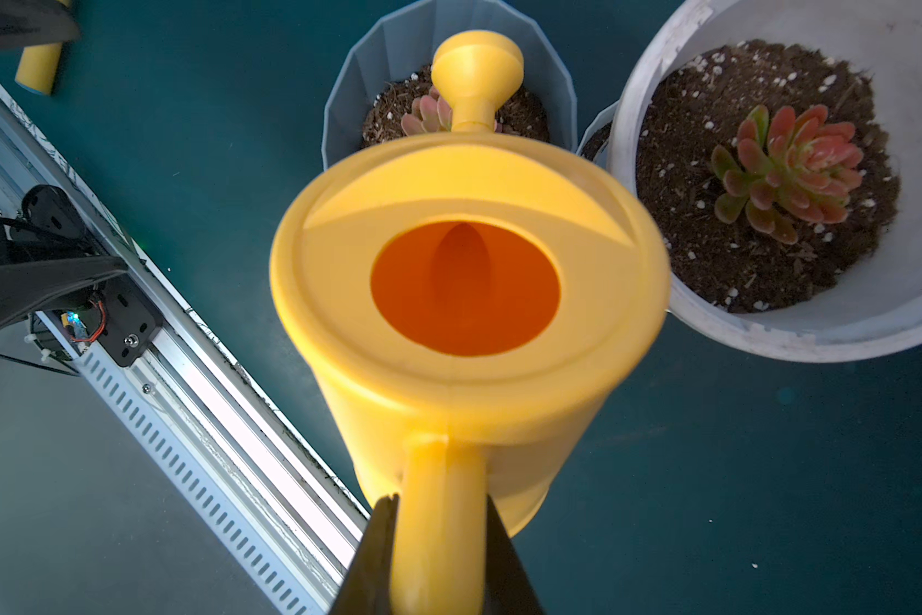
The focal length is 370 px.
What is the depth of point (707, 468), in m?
0.308
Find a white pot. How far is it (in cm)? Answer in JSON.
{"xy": [842, 317], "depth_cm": 17.2}
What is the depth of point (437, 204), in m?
0.094
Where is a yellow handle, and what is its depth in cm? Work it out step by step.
Position in the image: (439, 537)
Endpoints: (393, 549), (484, 551)
Size in the image = sqrt((484 - 393)**2 + (551 - 549)**2) = 91 px
Actual size ~ 1.4 cm
Distance from the camera = focal length * actual size / size in the image = 370 * 1.4 / 91 = 5.7 cm
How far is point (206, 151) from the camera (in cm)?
36.7
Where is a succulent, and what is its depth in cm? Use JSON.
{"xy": [798, 154], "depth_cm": 17.6}
